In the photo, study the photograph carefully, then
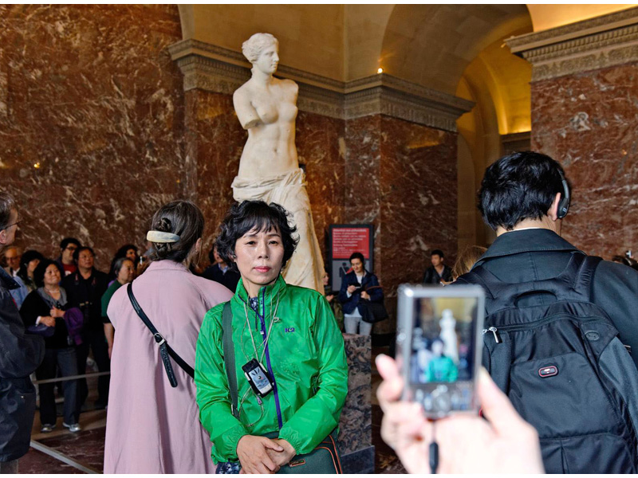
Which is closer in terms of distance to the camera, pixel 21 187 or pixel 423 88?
pixel 21 187

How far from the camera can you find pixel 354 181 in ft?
38.6

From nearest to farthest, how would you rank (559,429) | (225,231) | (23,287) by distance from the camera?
1. (559,429)
2. (225,231)
3. (23,287)

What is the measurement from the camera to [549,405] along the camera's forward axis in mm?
1531

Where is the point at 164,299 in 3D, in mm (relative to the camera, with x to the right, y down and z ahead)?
(-680, 269, 2706)

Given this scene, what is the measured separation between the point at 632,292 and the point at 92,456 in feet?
15.5

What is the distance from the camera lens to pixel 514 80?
58.6 feet

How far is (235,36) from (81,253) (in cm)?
498

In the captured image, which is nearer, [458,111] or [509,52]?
[458,111]

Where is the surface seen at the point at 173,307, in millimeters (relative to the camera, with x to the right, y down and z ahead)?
(-641, 304, 2704)

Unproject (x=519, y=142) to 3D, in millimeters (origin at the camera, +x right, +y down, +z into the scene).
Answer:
(6005, -2901, 18205)

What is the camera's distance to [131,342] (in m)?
2.73

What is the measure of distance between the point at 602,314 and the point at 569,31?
7543 mm

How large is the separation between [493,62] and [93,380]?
14.3 meters

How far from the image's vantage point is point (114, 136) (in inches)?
357

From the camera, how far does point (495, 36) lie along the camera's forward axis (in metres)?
13.1

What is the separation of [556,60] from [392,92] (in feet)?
12.4

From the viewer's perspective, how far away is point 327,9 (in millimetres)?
11468

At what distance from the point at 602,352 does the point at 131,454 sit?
199 cm

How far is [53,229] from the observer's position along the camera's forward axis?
843 centimetres

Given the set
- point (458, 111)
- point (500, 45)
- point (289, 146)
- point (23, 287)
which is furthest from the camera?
point (500, 45)

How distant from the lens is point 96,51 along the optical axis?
8856 mm

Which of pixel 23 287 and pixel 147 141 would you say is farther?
pixel 147 141
